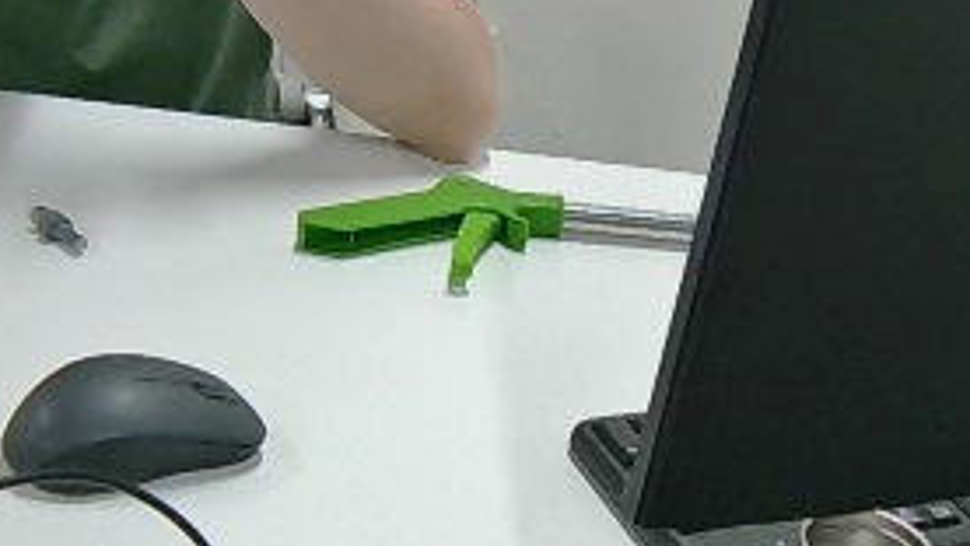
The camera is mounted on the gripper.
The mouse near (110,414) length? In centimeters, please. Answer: I make the mouse near (110,414) about 10.3 centimeters.
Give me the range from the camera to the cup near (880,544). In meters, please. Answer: It's 0.677 meters away.
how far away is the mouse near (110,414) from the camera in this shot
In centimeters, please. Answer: 69.5 centimeters.
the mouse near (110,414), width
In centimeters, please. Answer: The mouse near (110,414): about 5.7 centimeters.
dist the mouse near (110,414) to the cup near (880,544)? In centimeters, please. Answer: My estimate is 33.3 centimeters.
